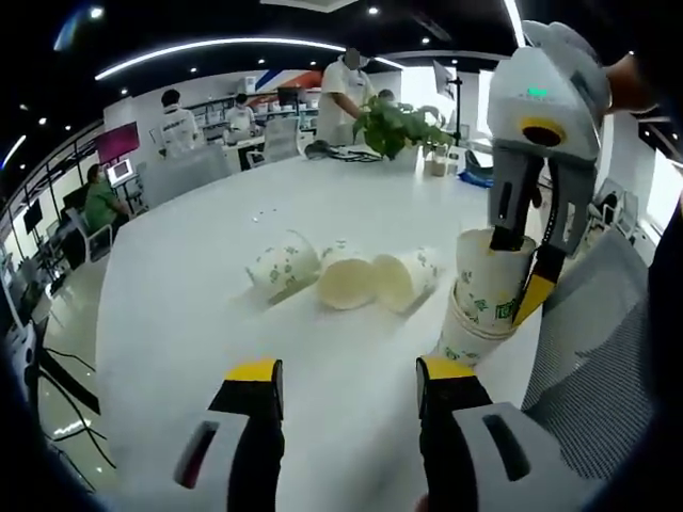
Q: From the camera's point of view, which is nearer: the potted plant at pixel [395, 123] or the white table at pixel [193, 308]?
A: white table
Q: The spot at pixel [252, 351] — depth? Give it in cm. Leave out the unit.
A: 23
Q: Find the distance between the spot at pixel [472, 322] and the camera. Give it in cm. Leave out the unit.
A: 16
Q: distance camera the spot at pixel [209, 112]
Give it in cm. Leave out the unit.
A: 329
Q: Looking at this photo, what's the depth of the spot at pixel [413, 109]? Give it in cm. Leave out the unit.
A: 70
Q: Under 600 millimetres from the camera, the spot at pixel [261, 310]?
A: yes
